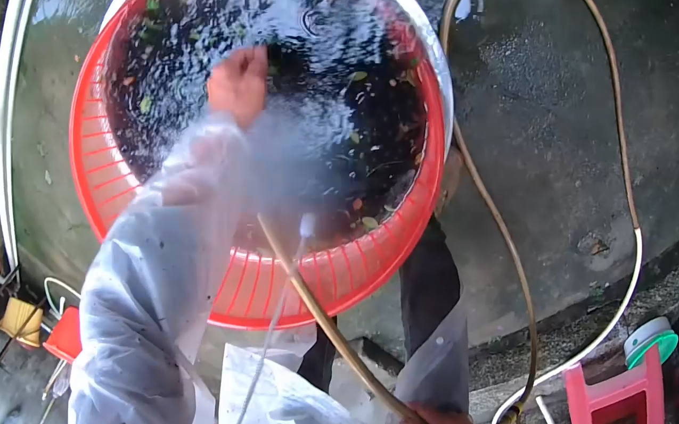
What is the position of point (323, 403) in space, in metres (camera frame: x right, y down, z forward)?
(-0.017, 0.311, 0.469)

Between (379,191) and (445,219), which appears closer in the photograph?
(379,191)

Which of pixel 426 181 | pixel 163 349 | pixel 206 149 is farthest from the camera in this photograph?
pixel 426 181

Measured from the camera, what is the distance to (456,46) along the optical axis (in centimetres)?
53.8

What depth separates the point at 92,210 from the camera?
498mm

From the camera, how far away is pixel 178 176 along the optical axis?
291mm

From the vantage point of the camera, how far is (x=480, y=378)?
0.973 m

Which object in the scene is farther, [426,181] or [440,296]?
[440,296]

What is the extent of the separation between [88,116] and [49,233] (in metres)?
1.180

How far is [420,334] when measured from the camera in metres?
0.532

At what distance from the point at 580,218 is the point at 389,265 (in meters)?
0.599

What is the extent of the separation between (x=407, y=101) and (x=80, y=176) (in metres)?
0.598

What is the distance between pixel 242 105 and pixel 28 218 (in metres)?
1.634

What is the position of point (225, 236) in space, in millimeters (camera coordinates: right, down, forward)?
(-120, 25, 331)

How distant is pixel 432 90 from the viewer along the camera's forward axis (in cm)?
42.5

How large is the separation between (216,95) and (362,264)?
1.244ft

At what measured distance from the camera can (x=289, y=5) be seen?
38.2 centimetres

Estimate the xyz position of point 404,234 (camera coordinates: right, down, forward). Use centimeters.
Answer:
(10.6, 3.5, 52.3)

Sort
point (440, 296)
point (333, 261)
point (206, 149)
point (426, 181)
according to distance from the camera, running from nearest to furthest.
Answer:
point (206, 149), point (426, 181), point (440, 296), point (333, 261)

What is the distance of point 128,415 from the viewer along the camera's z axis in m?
0.157

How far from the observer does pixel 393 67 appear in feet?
1.401

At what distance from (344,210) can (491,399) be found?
964 millimetres

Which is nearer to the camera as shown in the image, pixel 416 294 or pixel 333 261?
pixel 416 294
